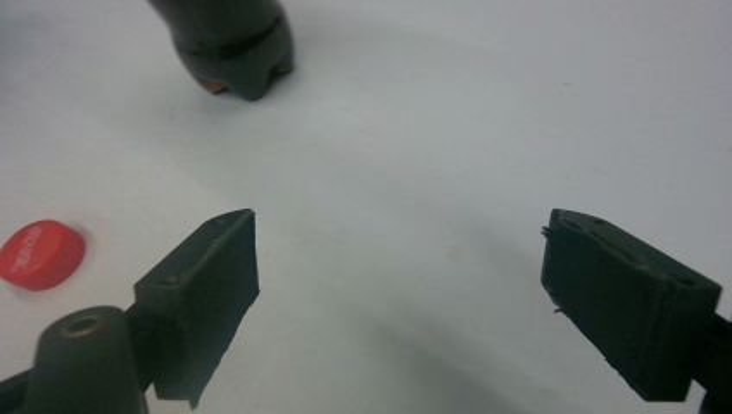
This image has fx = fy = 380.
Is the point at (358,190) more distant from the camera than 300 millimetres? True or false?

false

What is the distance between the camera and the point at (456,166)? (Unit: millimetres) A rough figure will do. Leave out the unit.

175

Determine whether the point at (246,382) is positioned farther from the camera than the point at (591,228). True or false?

true

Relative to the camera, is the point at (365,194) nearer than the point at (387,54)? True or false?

true

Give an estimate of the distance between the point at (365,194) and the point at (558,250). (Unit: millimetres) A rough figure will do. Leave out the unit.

95

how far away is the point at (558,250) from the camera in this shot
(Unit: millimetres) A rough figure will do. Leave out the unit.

91

